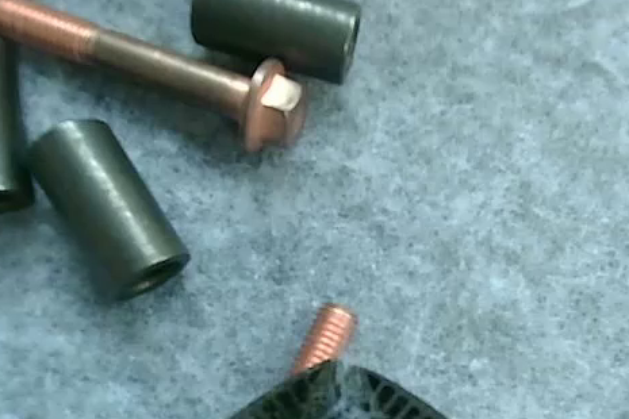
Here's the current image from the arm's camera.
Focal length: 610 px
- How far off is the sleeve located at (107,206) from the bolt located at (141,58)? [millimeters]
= 33
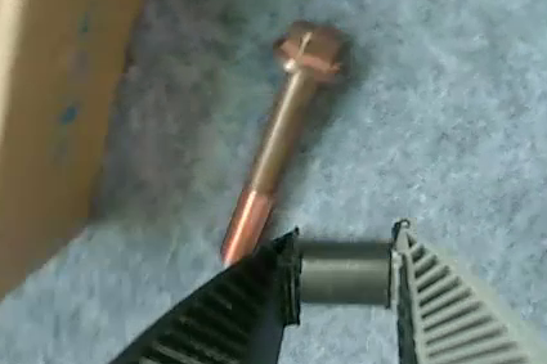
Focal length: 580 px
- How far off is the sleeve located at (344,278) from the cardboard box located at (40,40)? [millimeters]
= 79
